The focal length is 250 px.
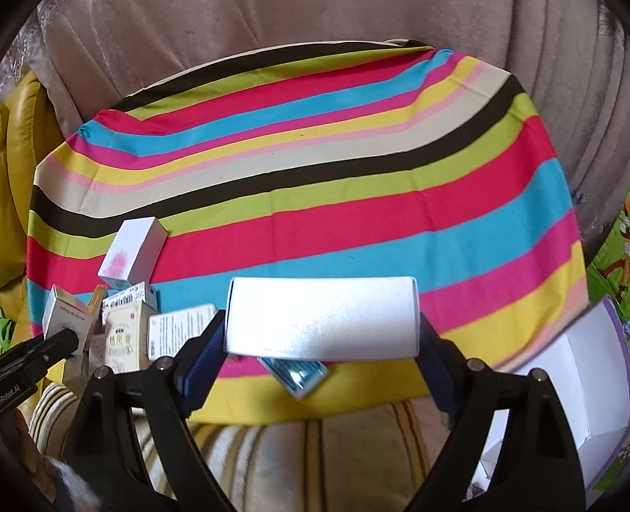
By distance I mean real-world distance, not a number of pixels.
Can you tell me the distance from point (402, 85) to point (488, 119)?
0.731 feet

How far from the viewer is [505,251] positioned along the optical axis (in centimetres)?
20.7

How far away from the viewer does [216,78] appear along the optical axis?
1.352 ft

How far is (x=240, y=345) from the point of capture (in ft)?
0.312

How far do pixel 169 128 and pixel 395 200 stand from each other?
51.9 cm

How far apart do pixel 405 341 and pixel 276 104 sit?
20.45 inches

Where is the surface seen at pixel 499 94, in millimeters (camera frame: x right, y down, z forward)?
(279, -241, 233)

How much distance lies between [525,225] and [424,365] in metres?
0.235

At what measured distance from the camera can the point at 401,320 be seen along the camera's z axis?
0.304 ft

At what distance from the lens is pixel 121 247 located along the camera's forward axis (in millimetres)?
231

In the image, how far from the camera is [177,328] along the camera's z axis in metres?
0.166

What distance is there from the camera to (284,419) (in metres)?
0.160

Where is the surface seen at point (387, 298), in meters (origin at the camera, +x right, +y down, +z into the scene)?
(0.030, 0.018, 0.097)

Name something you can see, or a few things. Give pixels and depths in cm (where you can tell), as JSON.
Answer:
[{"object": "teal box", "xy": [297, 375], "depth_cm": 15.6}, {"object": "plain white box", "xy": [322, 316], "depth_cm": 9.7}, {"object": "open white carton", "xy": [579, 381]}]

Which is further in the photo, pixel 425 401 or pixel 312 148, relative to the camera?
pixel 312 148

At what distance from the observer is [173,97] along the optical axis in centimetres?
41.9

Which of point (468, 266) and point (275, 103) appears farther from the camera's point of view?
point (275, 103)

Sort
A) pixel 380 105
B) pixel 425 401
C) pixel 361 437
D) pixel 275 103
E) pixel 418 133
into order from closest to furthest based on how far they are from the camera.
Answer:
pixel 361 437 < pixel 425 401 < pixel 418 133 < pixel 380 105 < pixel 275 103
